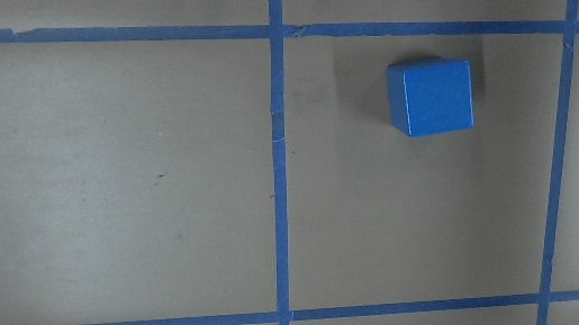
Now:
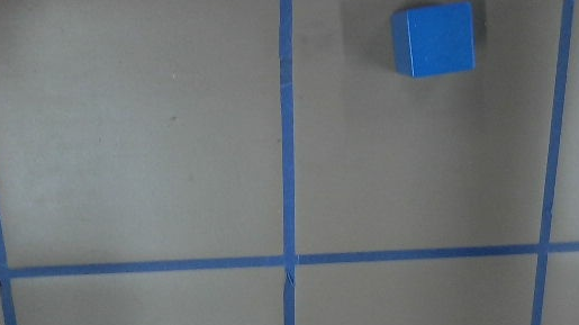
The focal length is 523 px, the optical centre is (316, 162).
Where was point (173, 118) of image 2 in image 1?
[161, 176]
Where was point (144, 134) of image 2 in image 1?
[131, 193]
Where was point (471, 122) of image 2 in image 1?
[469, 174]
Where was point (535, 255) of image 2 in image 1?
[536, 305]
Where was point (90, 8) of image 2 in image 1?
[72, 66]
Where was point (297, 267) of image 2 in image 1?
[291, 323]
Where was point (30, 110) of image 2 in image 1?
[11, 171]
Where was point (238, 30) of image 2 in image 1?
[228, 86]
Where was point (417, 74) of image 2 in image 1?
[414, 133]
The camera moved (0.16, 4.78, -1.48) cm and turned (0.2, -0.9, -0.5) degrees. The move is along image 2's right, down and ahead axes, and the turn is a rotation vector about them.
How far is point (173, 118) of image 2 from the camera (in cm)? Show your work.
Same point in image 1: (161, 176)
Lens distortion: small
With the camera's turn undone = (161, 176) rotated by (-0.2, 0.9, 0.5) degrees = (170, 176)
Parallax in y = 176 - 118 = 58 px
Pixels from centre = 176 - 162 = 14 px
Depth = (focal length * move down - pixels from centre * move ahead) / parallax = (523 * 4.78 - 14 * (-1.48)) / 58 = (2499.94 - (-20.72)) / 58 = 2520.66 / 58 = 43.5 cm
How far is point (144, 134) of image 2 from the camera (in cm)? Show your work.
Same point in image 1: (131, 193)
Lens distortion: small
With the camera's turn undone = (131, 193) rotated by (-0.2, 0.9, 0.5) degrees = (140, 193)
Parallax in y = 193 - 134 = 59 px
Pixels from centre = 193 - 162 = 31 px
Depth = (focal length * move down - pixels from centre * move ahead) / parallax = (523 * 4.78 - 31 * (-1.48)) / 59 = (2499.94 - (-45.88)) / 59 = 2545.82 / 59 = 43.1 cm
